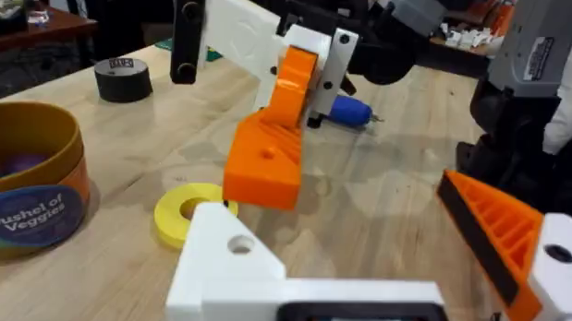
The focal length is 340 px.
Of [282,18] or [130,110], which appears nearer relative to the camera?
[282,18]

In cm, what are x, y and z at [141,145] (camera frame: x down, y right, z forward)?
(-2.2, -20.6, 47.9)

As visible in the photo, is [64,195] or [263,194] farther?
[64,195]

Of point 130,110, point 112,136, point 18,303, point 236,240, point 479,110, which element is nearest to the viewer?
point 236,240

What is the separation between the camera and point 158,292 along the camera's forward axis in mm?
300

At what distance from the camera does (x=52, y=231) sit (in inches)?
12.34

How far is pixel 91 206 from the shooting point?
0.375 m

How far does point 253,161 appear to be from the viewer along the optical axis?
0.577ft

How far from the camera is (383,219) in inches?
16.25

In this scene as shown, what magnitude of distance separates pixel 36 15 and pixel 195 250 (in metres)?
1.495

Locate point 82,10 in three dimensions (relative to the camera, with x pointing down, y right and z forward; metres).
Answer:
(-1.075, -1.456, 2.404)

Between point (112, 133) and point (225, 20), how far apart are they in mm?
281

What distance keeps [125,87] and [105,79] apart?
0.031m

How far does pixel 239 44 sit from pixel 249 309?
270mm

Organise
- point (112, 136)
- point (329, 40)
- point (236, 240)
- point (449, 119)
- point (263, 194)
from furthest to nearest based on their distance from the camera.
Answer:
point (449, 119), point (112, 136), point (329, 40), point (263, 194), point (236, 240)

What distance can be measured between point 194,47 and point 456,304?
1.213ft

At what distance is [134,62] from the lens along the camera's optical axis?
595mm

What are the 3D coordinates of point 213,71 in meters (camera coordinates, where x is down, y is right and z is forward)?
(-0.193, -0.156, 0.728)

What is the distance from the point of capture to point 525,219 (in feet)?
0.549

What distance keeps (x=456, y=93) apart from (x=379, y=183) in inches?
17.64

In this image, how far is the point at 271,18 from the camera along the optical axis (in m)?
0.296

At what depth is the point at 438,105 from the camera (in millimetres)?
716
